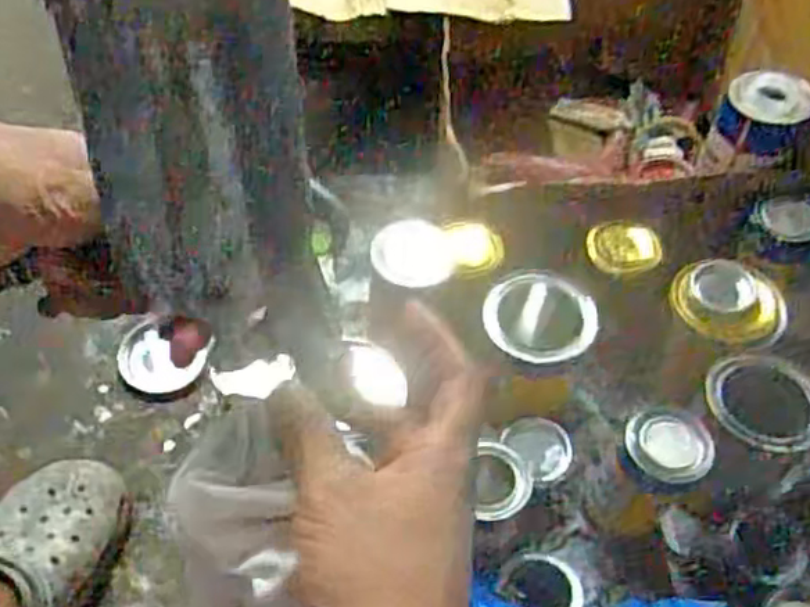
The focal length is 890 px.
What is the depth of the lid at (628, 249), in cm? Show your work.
Edge pixels: (585, 249), (663, 249)
Real size ≈ 7.6 cm
Apparent size = 663 - 585 = 78 px
Distance from the camera = focal length * real size / apparent size = 890 * 7.6 / 78 = 86.7 cm
